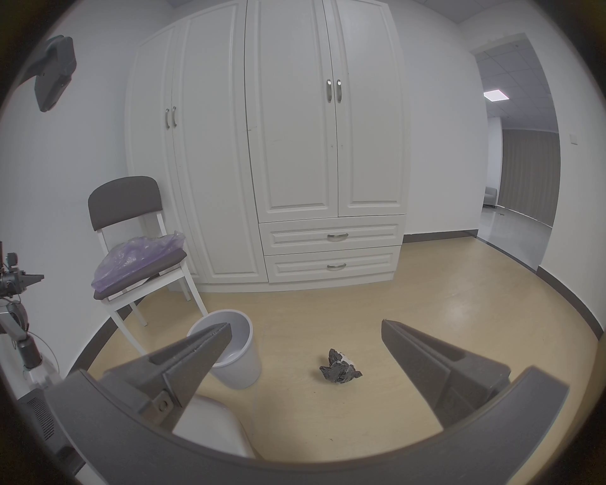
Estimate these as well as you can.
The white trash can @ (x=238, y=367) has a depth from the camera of 384 millimeters.
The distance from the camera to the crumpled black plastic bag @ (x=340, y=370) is 411 millimeters.
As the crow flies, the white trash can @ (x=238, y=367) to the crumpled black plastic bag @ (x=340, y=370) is 301 millimeters.
